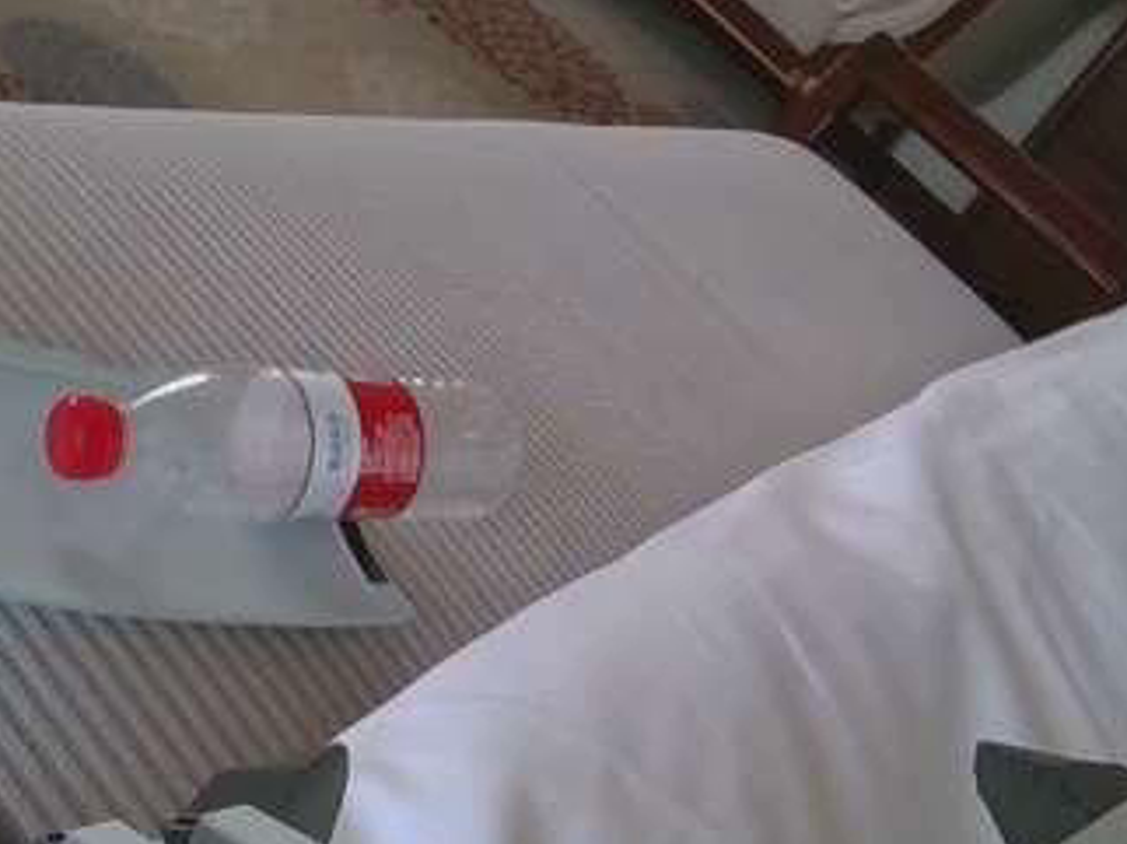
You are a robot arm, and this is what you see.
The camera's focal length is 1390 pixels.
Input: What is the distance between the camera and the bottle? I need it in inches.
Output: 21.2
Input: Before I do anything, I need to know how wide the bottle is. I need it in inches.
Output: 2.3
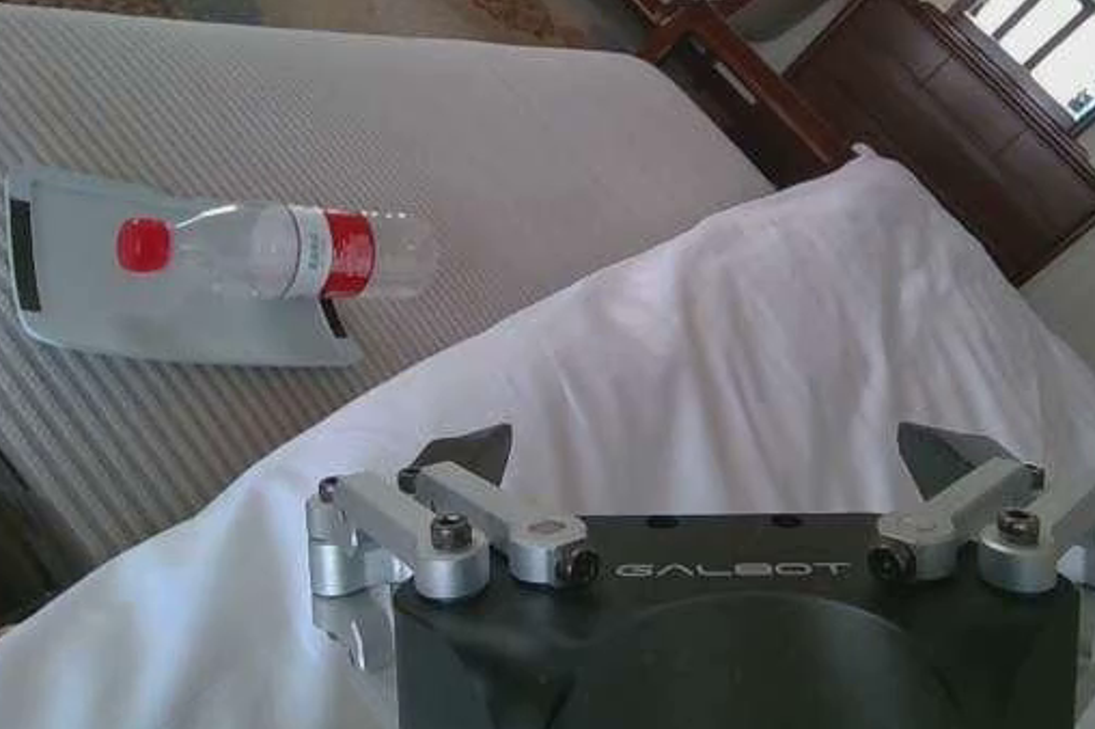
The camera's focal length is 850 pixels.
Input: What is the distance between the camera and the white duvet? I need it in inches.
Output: 22.4
